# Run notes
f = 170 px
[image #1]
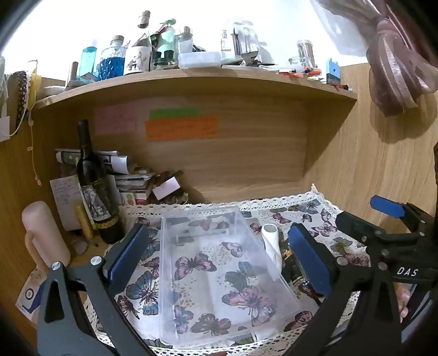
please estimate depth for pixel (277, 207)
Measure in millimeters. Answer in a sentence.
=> I'd say 481 millimeters.
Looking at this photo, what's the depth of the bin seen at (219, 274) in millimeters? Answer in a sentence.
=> It's about 269 millimeters away.
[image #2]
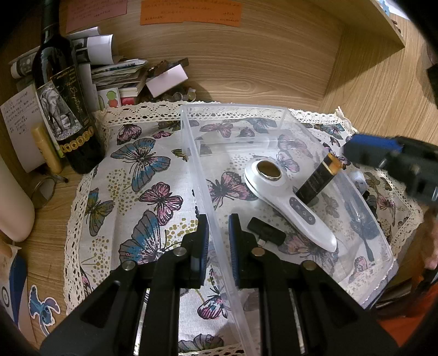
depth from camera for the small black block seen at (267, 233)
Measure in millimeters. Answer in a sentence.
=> The depth is 165 millimeters.
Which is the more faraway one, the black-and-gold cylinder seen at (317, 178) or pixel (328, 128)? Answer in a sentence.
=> The farther one is pixel (328, 128).
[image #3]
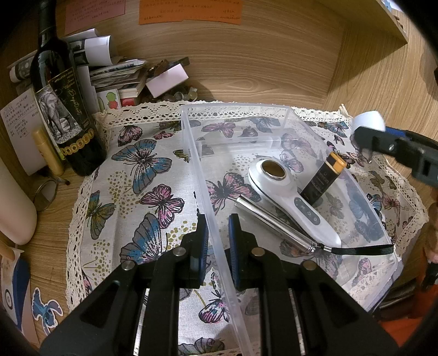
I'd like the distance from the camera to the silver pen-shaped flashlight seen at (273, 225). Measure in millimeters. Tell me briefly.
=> About 164 millimeters from the camera.
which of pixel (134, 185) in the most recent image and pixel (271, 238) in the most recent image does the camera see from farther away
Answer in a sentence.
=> Pixel (134, 185) in the most recent image lies farther out.
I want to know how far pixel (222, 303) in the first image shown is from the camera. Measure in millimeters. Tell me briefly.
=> Approximately 209 millimeters.
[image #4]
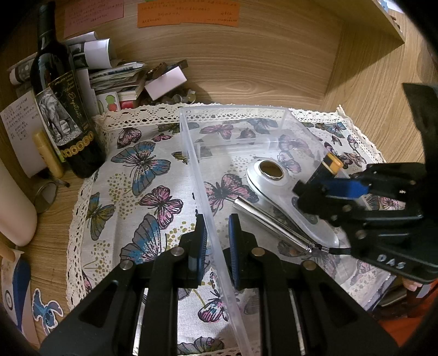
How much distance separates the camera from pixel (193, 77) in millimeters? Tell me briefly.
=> Estimated at 323 millimeters.
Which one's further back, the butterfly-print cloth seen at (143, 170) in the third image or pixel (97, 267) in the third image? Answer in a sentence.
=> It would be the butterfly-print cloth seen at (143, 170) in the third image.
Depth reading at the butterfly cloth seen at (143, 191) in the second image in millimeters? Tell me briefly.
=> About 190 millimeters from the camera.
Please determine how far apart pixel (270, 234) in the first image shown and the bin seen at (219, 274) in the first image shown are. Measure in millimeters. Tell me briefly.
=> Straight line: 138 millimeters.
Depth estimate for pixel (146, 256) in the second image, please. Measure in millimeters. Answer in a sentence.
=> I'd estimate 141 millimeters.
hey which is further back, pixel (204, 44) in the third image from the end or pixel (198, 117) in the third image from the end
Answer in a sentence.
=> The more distant is pixel (204, 44) in the third image from the end.
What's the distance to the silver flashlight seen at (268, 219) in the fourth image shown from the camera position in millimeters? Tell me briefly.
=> Close to 167 millimeters.
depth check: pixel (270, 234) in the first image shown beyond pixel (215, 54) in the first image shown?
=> Yes
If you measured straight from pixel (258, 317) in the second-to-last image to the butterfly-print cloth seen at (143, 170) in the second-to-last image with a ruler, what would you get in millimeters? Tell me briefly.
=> Straight line: 221 millimeters.
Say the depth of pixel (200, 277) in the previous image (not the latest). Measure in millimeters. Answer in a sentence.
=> That's 67 millimeters.
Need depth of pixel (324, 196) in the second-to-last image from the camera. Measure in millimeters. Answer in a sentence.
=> I'd say 210 millimeters.
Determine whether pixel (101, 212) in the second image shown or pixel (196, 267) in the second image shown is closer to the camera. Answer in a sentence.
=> That would be pixel (196, 267) in the second image shown.
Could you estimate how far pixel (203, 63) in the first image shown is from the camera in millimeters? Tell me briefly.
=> Depth: 207 millimeters.
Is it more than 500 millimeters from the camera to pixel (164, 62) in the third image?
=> No
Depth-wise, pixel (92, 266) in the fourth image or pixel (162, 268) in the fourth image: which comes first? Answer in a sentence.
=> Pixel (162, 268) in the fourth image is nearer.
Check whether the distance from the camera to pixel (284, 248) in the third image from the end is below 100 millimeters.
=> No
